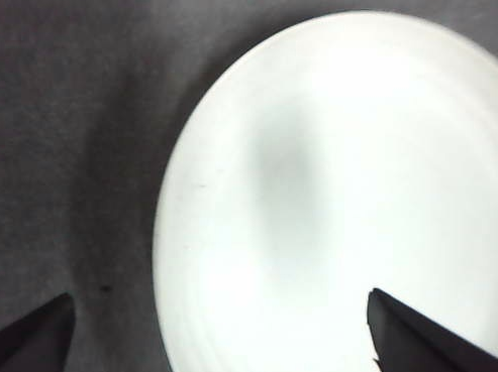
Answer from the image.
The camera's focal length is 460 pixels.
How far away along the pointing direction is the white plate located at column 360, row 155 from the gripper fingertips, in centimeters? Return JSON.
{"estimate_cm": 10.3}

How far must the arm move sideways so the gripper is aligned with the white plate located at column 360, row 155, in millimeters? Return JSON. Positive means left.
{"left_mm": -63}

